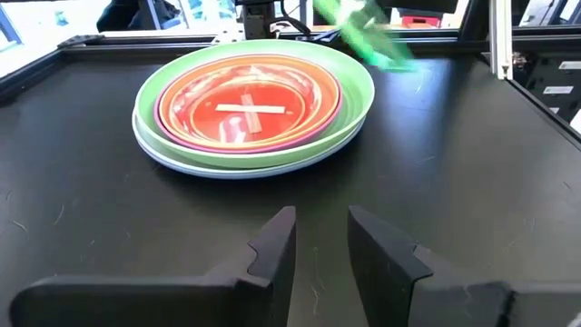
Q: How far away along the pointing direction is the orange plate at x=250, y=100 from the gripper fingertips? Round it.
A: Approx. 10 in.
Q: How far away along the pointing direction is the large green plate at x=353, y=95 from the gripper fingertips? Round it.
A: Approx. 10 in.
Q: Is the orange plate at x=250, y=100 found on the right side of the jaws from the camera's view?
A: No.
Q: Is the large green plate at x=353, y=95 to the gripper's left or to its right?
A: Right.
